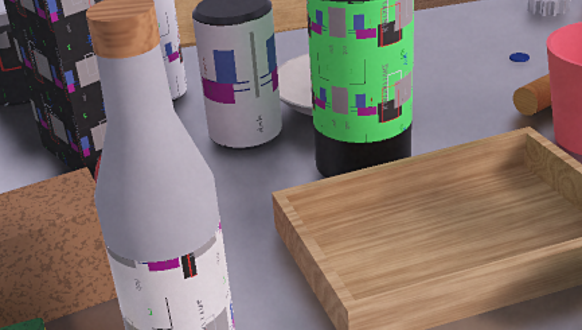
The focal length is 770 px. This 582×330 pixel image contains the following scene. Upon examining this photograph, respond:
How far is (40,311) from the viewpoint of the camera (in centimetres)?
48.9

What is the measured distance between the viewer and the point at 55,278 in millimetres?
482

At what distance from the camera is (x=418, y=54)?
2.637 feet

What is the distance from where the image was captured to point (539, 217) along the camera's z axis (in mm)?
559

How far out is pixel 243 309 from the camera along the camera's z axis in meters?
0.50

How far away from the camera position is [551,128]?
0.66 m

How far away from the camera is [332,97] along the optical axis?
1.888ft

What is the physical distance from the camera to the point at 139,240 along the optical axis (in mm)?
355
